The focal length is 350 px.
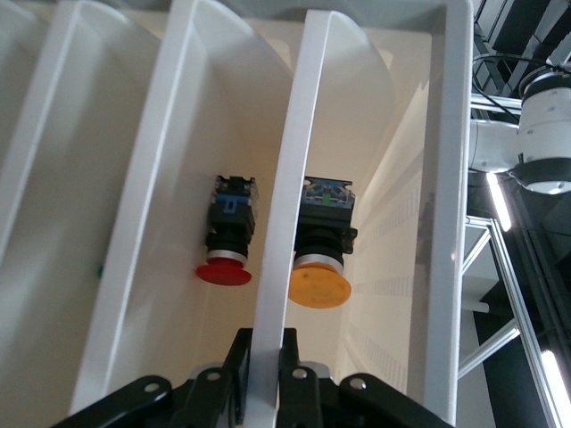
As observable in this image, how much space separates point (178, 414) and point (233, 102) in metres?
0.20

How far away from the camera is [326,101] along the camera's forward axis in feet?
0.71

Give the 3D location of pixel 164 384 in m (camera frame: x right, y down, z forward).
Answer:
(-0.040, 0.054, 0.111)

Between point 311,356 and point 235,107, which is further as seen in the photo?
point 311,356

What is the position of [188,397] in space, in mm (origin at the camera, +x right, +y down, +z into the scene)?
(-30, 53, 102)

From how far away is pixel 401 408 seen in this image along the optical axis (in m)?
0.10

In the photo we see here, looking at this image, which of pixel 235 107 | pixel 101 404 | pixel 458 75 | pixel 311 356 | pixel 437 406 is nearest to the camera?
pixel 101 404

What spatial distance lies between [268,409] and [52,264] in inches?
5.76

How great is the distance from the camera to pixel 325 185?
0.769ft

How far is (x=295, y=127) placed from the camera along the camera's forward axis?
6.06 inches

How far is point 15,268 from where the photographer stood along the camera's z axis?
16.7 cm

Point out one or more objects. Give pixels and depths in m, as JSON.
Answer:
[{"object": "red-capped button", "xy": [227, 245], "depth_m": 0.251}]

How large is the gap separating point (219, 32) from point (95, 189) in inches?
4.88

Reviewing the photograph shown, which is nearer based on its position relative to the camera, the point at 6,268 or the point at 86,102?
the point at 6,268

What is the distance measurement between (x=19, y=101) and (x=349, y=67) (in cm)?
19.8

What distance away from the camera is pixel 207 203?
0.25 metres

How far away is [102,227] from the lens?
0.763ft

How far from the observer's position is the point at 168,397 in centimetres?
10.9
